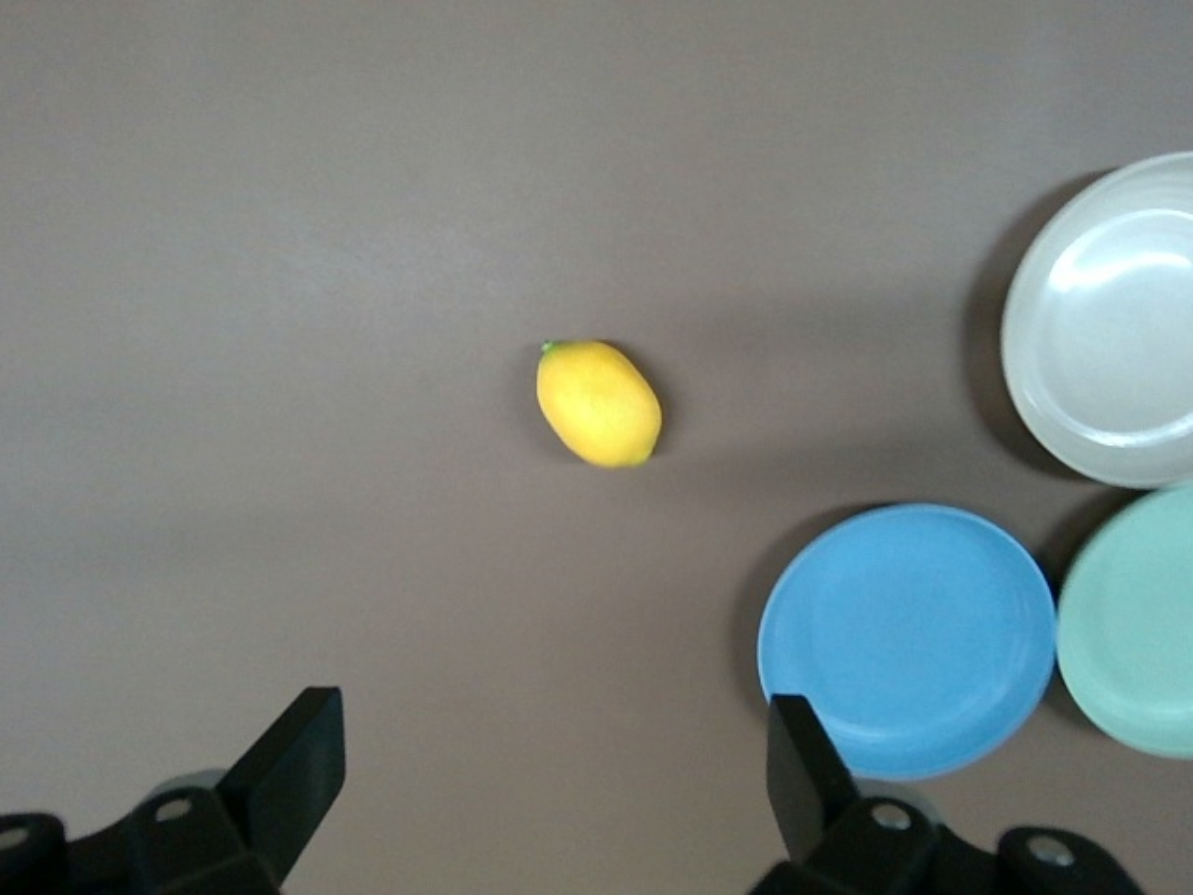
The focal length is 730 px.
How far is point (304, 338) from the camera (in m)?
0.472
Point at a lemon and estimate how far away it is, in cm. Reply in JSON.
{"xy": [603, 409], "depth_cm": 41.7}
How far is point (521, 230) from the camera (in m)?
0.455
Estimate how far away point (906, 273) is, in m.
0.454
